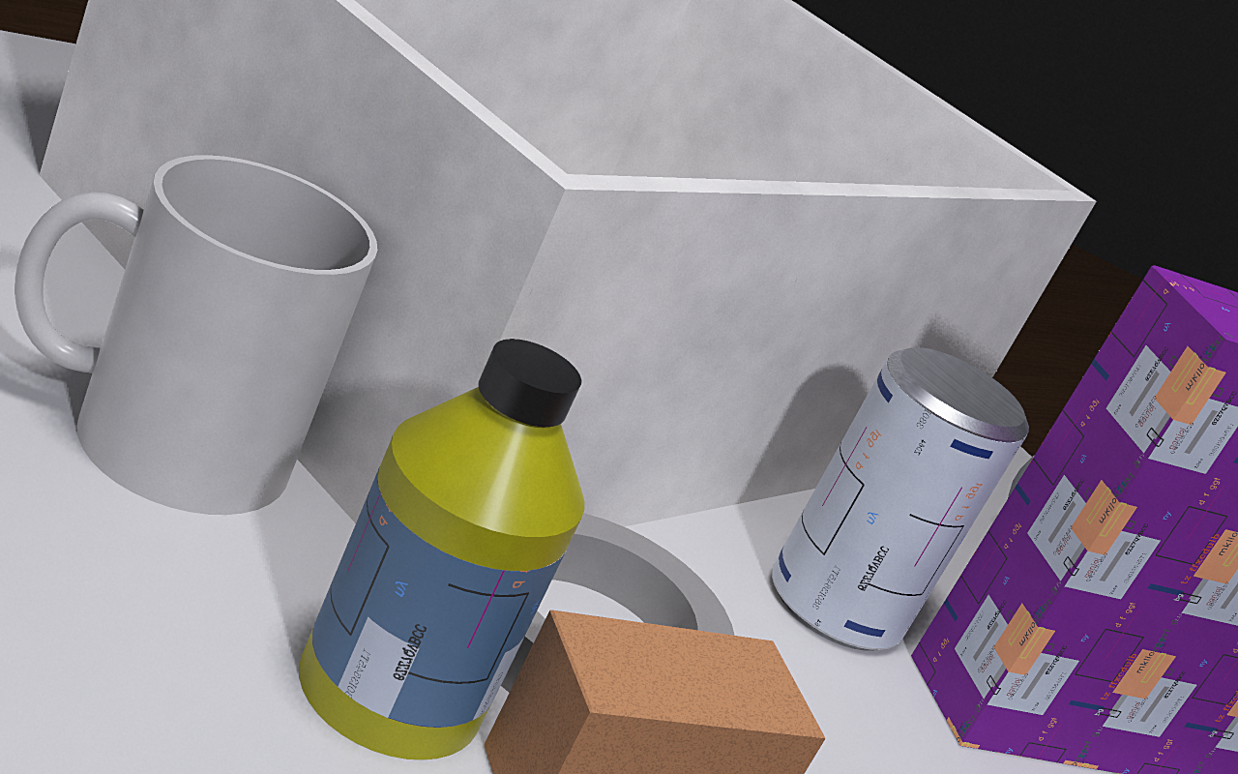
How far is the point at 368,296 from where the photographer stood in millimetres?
654

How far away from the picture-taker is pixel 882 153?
95.0 cm

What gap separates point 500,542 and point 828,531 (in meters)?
0.237

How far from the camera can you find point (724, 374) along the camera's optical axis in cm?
73.0

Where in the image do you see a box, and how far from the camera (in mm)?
(651,703), 537 mm

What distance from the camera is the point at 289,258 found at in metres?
0.668

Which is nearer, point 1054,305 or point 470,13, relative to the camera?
point 470,13

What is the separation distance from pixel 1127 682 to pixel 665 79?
0.497m

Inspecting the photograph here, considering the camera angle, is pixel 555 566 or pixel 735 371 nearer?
pixel 555 566

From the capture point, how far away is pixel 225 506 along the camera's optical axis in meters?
0.637

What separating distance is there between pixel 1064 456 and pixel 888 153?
0.997 ft

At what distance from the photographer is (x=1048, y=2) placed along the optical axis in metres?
3.910

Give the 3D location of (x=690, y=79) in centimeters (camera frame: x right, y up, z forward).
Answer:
(4.3, 18.8, 103.7)

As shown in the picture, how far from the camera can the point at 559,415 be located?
1.739ft

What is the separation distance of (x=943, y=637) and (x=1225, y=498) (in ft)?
0.448

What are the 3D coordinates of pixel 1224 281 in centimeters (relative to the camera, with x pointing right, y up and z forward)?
(144.3, 25.2, 403.9)

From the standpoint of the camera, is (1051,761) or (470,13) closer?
(1051,761)

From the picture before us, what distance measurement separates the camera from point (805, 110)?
0.983m

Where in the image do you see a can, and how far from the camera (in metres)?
[898,498], 0.703 metres
